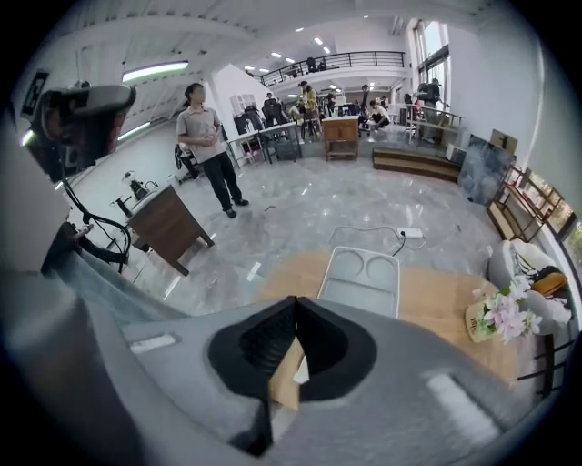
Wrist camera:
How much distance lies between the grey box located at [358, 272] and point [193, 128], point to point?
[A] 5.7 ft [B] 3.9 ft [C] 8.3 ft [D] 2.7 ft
A
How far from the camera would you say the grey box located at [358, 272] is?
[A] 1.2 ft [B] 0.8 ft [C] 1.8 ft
A
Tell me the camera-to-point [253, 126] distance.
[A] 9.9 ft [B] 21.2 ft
A
